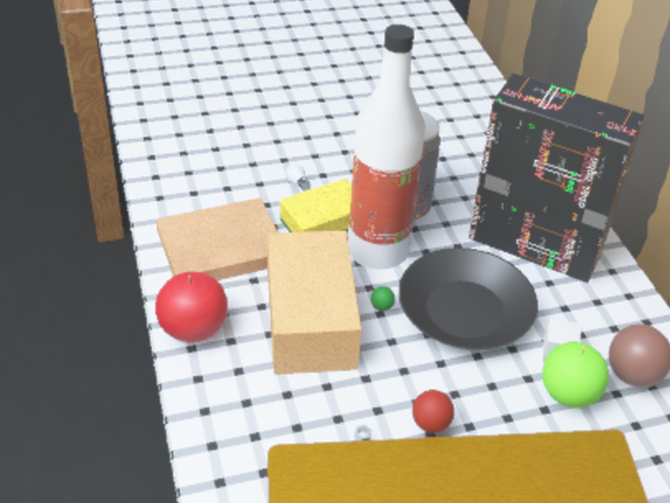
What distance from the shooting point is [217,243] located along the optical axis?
1125 millimetres

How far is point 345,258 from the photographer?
3.456 feet

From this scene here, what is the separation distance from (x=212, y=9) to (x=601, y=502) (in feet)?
3.339

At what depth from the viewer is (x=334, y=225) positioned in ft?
3.789

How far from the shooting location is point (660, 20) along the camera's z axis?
4.060 ft

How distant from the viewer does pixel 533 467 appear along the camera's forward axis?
3.050ft

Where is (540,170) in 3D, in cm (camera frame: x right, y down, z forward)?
(23.1, -9.1, 106.4)

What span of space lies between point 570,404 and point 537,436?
50mm

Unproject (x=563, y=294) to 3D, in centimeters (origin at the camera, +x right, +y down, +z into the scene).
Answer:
(26.9, 5.1, 111.7)

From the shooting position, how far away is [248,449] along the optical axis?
3.112ft

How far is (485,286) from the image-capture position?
111.6 cm

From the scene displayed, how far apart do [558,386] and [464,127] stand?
1.632 feet

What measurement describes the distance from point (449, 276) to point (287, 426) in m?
0.278

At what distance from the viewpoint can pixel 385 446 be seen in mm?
942

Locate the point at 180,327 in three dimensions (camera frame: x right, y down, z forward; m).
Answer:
(-0.158, 0.078, 1.001)

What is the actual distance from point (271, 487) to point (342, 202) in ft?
1.278

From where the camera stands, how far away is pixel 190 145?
1.293 metres
